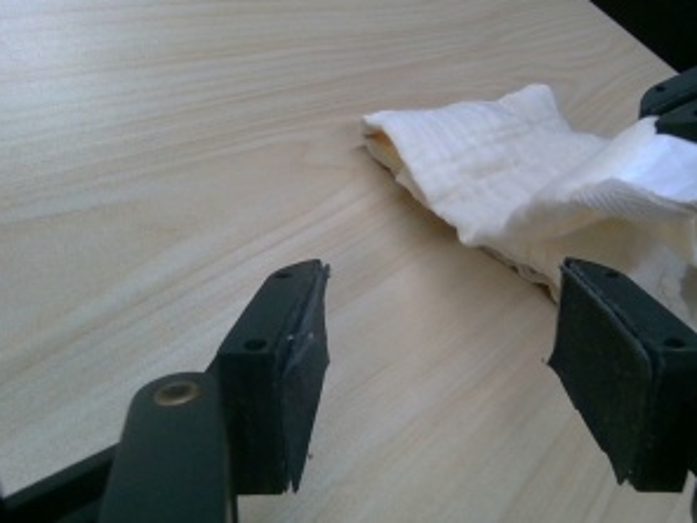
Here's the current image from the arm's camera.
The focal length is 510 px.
- At what distance from the camera does point [234, 116] appear? (in cm) Round it. Just the number.
= 22
- Find the distance between point [594, 38] and point [234, 116]. (in cm) Round it. Just the number.
= 37
- Find which of point [29, 330] and point [17, 55] lies farther from the camera.
= point [17, 55]
